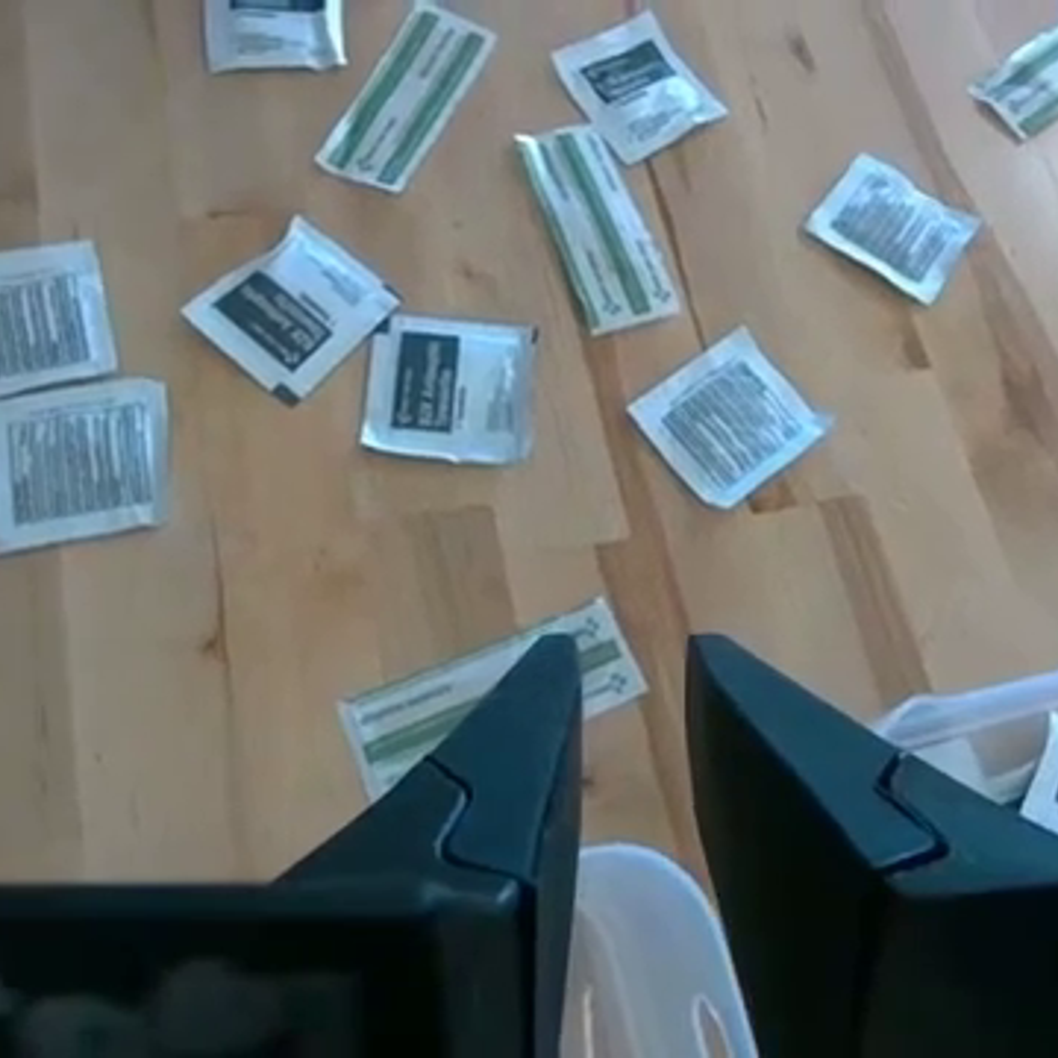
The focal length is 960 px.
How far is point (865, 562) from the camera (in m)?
0.329
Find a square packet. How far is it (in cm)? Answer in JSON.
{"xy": [304, 304], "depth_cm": 32.8}
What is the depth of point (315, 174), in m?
0.347
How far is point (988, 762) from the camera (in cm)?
30.4
